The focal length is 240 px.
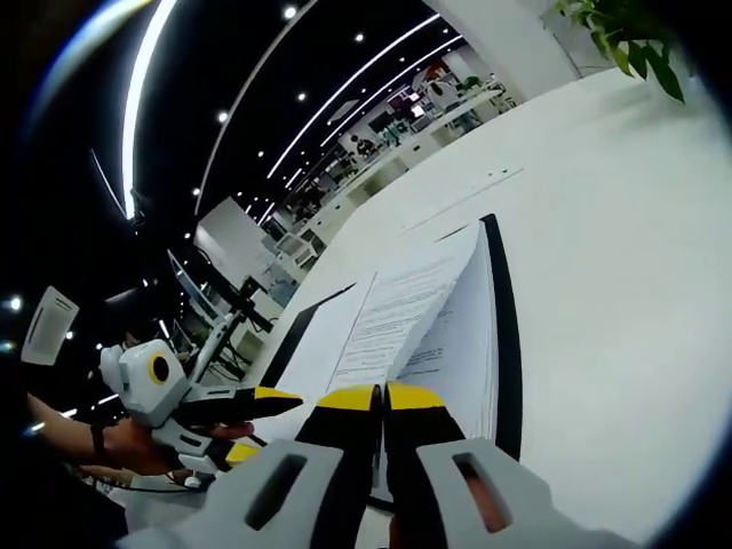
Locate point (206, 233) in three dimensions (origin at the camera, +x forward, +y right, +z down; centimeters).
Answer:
(373.9, -320.1, -87.8)

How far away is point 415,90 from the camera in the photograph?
3756 mm

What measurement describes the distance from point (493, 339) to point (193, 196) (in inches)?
190.46

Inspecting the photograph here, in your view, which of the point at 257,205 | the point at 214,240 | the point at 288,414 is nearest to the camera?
the point at 288,414

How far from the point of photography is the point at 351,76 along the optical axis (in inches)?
141.53

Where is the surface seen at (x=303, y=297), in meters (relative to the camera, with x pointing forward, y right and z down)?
(0.668, -0.202, 0.051)

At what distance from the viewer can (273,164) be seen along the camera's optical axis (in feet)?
15.75

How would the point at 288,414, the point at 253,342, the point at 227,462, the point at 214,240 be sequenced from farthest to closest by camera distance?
the point at 214,240 > the point at 253,342 > the point at 288,414 > the point at 227,462

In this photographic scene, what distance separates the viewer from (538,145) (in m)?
0.32

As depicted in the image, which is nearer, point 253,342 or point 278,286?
point 253,342

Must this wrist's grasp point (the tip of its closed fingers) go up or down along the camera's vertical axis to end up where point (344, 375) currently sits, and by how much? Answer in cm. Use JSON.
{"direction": "down", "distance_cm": 4.4}

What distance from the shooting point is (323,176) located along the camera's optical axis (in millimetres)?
5255

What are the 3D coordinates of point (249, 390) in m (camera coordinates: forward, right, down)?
(0.205, -0.128, 0.113)

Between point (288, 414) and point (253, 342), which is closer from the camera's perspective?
point (288, 414)

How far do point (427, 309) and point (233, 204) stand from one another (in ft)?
17.63

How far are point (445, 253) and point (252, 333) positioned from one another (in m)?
1.95

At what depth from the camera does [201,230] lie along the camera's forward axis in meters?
3.72

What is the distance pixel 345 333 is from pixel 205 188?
15.061 feet

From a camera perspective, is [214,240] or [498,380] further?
[214,240]

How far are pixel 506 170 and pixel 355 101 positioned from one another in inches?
260.13

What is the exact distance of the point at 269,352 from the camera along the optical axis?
21.36 inches

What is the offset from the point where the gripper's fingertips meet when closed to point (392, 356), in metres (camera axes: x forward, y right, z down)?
(0.095, 0.013, 0.010)

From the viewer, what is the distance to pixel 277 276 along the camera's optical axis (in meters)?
4.14

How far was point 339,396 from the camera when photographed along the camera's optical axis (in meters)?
0.09

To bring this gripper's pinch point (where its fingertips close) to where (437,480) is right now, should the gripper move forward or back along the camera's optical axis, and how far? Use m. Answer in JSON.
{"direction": "back", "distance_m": 0.083}

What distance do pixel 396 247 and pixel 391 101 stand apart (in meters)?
4.99

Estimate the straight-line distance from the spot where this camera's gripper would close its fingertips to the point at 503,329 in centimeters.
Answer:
10.4
